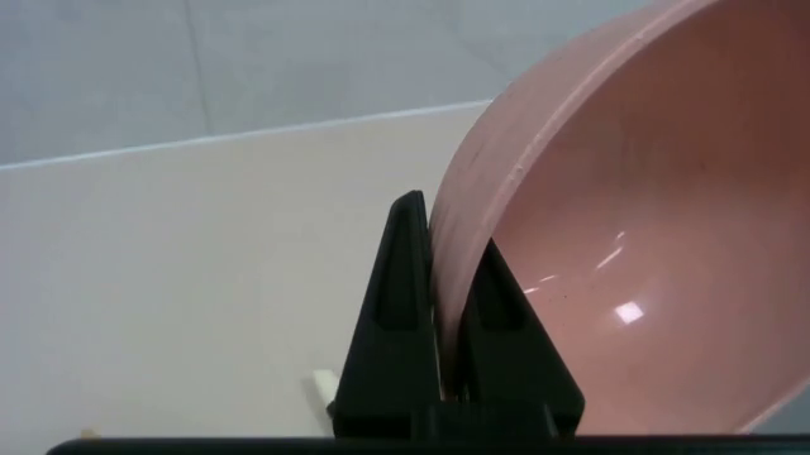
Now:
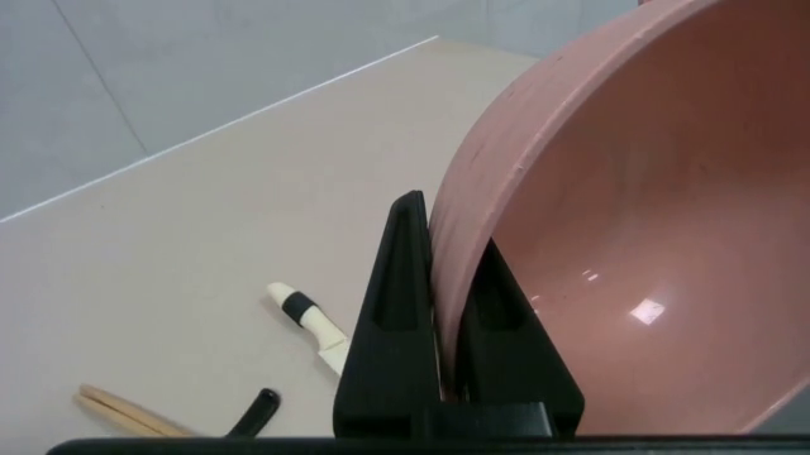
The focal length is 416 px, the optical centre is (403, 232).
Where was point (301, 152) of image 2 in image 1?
[383, 188]
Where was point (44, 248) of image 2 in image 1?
[90, 203]
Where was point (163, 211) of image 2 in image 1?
[224, 206]
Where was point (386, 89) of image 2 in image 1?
hidden
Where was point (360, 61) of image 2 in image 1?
[464, 100]
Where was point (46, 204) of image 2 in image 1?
[105, 150]
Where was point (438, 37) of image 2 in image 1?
hidden
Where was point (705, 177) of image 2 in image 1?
moved
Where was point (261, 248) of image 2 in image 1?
[319, 300]
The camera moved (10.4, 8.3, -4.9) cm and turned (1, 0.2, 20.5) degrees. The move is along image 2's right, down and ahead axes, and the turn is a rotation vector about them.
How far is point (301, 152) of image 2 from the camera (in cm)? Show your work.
Match in image 1: (383, 188)
Lens distortion: small
With the camera's turn undone = (383, 188) rotated by (-1, -0.2, -20.5) degrees = (369, 205)
Shift in x = 369 − 301 = 68 px
Pixels from centre = 369 − 403 = -34 px
Depth = (focal length × move right − pixels from centre × move ahead) / shift = (416 × 10.4 − (-34) × (-4.9)) / 68 = (4326.4 − 166.6) / 68 = 4159.8 / 68 = 61.2 cm
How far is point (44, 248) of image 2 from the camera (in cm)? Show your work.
Match in image 1: (90, 203)
Lens distortion: small
With the camera's turn undone = (90, 203) rotated by (-1, -0.2, -20.5) degrees = (98, 322)
Shift in y = 322 − 248 = 74 px
Pixels from centre = 322 − 232 = 90 px
Depth = (focal length × move down − pixels from centre × move ahead) / shift = (416 × 8.3 − 90 × (-4.9)) / 74 = (3452.8 − (-441)) / 74 = 3893.8 / 74 = 52.6 cm
